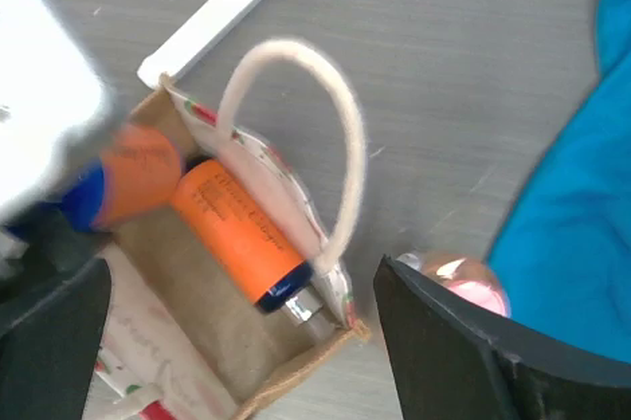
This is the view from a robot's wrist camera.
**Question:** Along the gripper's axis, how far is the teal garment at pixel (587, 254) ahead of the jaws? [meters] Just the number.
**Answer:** 0.158

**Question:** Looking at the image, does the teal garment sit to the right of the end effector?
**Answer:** yes

